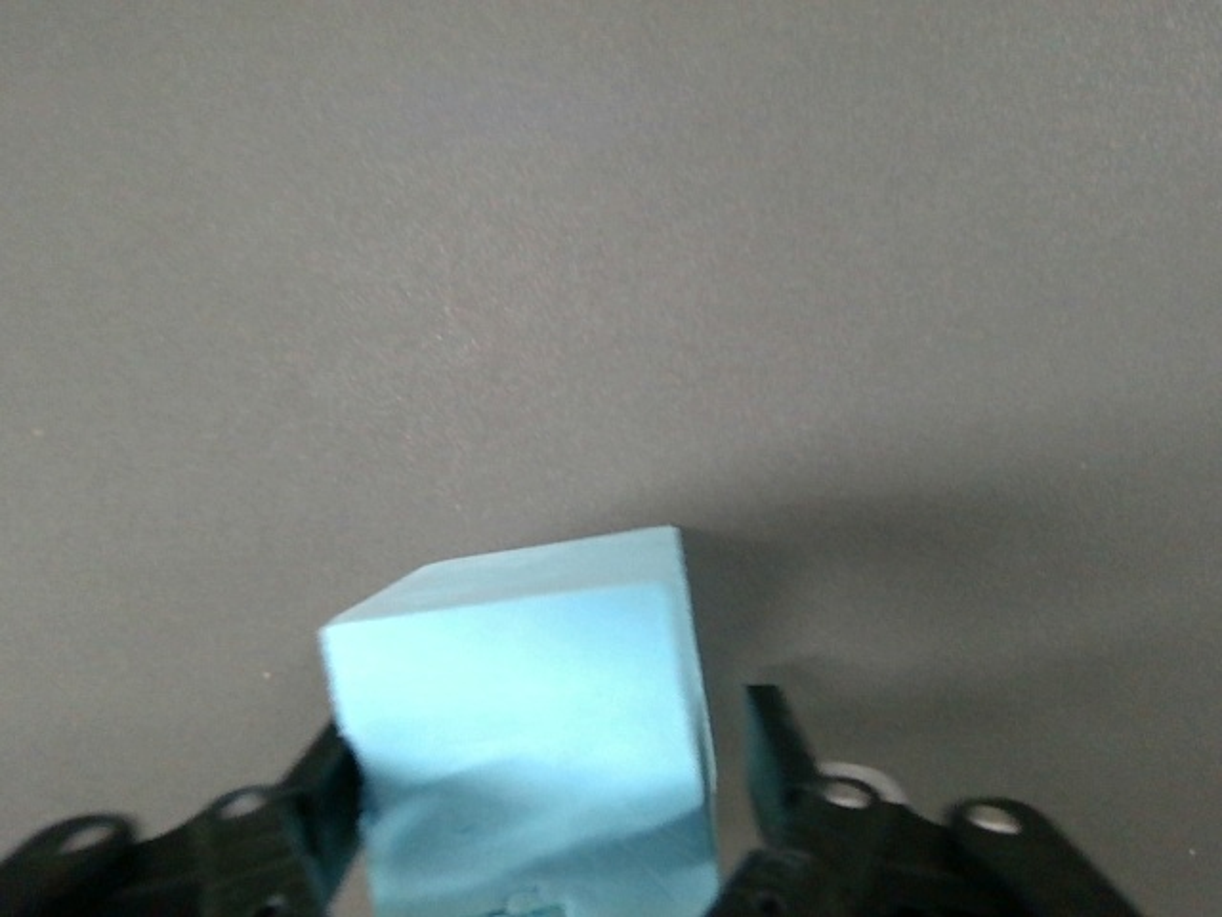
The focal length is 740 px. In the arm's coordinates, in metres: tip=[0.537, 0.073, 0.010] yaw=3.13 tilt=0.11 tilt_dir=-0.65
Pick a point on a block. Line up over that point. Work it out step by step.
Block: pixel (527, 726)
Spot straight below the gripper: (570, 746)
Gap right in the image: about 0.001 m
Gap up in the image: about 0.021 m
Image right, in the arm's axes = (cos(yaw), sin(yaw)) = (cos(3.13), sin(3.13)) = (-1.000, 0.012)
Image up, in the arm's axes = (-sin(yaw), cos(yaw)) = (-0.012, -1.000)
Move = gap right * image right + gap up * image up = 0.001 * (-1.000, 0.012) + 0.021 * (-0.012, -1.000) = (-0.001, -0.021) m
New position = tip + move = (0.537, 0.073) + (-0.001, -0.021) = (0.536, 0.052) m
Distance to move = sqrt((-0.001)^2 + (-0.021)^2) = 0.021 m
Already lined up (within 0.02 m)? 0.021 >= 0.02, so no
